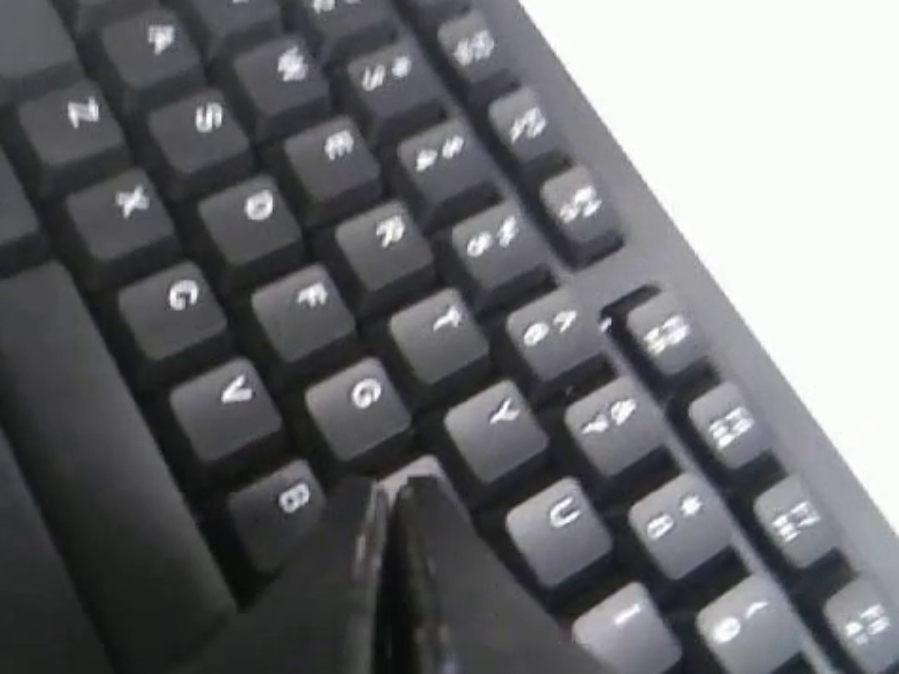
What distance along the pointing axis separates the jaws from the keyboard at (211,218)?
It's 2.2 inches.
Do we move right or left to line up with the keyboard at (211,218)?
Confirmed: left.
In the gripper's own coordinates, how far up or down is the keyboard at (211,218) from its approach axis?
It's 1.4 inches up.
